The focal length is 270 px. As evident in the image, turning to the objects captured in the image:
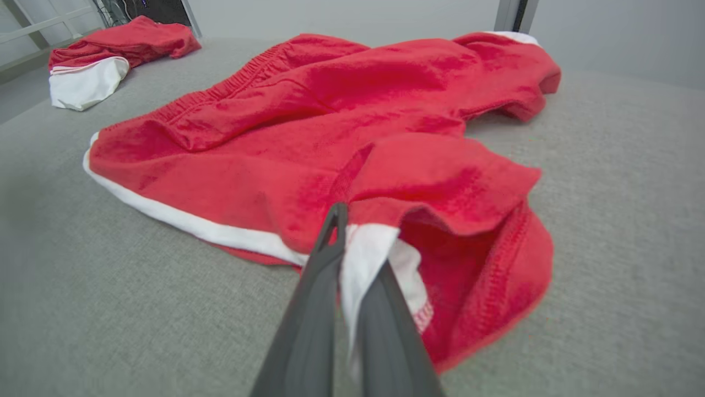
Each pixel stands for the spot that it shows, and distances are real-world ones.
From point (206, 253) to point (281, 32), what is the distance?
815mm

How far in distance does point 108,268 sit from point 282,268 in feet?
0.360

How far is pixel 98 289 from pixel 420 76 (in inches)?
10.39

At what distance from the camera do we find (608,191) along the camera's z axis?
0.485 ft

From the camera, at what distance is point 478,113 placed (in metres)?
0.186

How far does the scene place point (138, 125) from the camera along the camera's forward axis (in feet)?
0.604

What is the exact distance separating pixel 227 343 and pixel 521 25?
654 mm

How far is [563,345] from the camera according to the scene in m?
0.102

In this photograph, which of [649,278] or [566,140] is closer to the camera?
[649,278]

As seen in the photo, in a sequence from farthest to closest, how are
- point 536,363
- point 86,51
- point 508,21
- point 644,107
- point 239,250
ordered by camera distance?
point 508,21 → point 86,51 → point 644,107 → point 239,250 → point 536,363

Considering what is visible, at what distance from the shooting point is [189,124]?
198 millimetres

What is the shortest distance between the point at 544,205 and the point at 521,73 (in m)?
0.120

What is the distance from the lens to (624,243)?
0.412 feet

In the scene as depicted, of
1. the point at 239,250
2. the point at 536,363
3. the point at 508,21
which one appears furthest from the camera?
the point at 508,21

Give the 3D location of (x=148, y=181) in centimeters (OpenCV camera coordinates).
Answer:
(-13.1, -0.9, 17.1)

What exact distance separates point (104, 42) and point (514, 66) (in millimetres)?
528

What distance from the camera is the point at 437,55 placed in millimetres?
227

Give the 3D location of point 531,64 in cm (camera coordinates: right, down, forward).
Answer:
(14.5, -10.6, 21.4)

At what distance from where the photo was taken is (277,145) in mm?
186

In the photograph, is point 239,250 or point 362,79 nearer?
point 239,250

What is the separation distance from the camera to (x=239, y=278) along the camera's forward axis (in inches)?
5.48

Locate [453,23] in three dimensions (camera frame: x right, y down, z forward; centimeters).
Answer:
(20.8, -35.2, 54.8)

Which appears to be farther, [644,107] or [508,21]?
[508,21]
